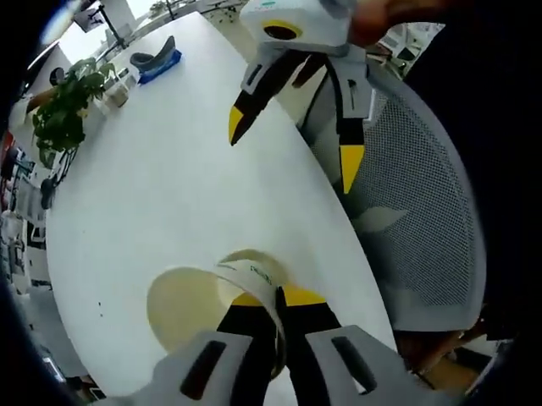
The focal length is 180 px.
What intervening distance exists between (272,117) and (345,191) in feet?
0.77

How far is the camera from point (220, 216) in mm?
269

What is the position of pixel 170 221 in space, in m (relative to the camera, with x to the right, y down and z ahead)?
(-0.180, 0.033, 0.269)

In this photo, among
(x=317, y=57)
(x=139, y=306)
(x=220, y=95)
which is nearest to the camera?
(x=317, y=57)

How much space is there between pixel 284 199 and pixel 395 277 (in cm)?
22.6

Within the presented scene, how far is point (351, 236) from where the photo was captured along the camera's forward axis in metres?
0.26

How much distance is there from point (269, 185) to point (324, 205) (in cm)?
9.1

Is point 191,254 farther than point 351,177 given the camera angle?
Yes

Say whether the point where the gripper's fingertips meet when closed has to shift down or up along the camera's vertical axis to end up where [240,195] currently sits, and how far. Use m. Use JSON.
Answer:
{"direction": "up", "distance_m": 0.060}

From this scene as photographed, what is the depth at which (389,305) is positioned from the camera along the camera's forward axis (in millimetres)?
230

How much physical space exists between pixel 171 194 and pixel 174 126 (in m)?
0.16

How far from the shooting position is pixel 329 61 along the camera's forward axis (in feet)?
0.36

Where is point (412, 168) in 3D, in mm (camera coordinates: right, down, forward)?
(168, -41, 170)

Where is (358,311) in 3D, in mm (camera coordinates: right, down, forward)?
(134, 177, 227)

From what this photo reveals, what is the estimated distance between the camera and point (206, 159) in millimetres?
296

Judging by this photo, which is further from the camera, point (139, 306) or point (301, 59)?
point (139, 306)

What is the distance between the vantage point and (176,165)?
295mm

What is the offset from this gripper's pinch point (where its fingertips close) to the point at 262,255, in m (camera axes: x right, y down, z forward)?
(-0.017, 0.027, 0.130)

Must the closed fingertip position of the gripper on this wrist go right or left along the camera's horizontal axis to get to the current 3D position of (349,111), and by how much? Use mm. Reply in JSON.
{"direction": "right", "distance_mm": 61}

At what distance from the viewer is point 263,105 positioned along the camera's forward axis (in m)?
0.18

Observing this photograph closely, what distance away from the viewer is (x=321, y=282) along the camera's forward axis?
243 mm

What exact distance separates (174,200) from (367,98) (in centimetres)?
31.1

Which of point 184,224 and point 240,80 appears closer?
point 184,224

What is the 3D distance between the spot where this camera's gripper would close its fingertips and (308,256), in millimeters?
142

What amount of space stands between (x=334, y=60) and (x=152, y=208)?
350mm

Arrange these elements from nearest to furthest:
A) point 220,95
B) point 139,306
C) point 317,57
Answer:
point 317,57 < point 139,306 < point 220,95

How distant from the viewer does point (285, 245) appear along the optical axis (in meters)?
0.26
